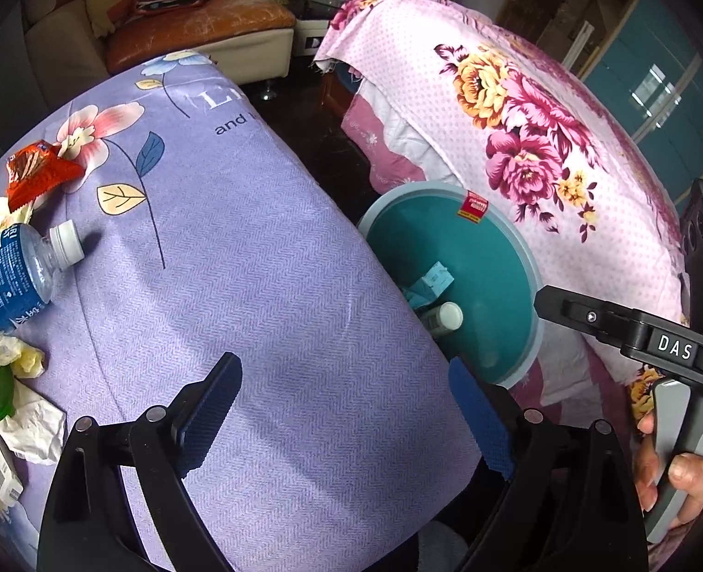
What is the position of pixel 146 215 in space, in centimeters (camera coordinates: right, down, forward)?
(-14.2, -4.9, 15.5)

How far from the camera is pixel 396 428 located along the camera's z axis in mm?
145

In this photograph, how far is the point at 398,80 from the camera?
41.2 centimetres

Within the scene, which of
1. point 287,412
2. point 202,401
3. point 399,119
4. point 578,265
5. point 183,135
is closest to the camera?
point 202,401

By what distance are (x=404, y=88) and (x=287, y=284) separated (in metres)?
0.451

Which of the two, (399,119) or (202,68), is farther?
(399,119)

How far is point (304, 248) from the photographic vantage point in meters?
0.173

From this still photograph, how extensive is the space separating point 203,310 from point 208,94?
0.225m

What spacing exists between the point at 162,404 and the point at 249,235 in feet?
0.379

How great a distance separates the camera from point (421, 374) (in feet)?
0.525

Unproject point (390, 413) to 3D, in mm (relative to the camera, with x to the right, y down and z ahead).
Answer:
(22, 72, 148)

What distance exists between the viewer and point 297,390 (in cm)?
14.2

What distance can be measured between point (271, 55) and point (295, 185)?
0.927 meters

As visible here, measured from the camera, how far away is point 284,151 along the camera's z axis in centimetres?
20.2

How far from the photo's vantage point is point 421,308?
455mm

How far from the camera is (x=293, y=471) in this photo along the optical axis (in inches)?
4.89

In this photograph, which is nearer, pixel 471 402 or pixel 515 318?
pixel 471 402

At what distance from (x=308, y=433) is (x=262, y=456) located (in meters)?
0.028

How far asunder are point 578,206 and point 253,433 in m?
0.435

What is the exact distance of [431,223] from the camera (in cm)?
35.1

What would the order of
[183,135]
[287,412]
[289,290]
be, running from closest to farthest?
1. [287,412]
2. [289,290]
3. [183,135]

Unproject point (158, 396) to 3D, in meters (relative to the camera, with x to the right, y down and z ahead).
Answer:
(-0.105, 0.061, 0.120)
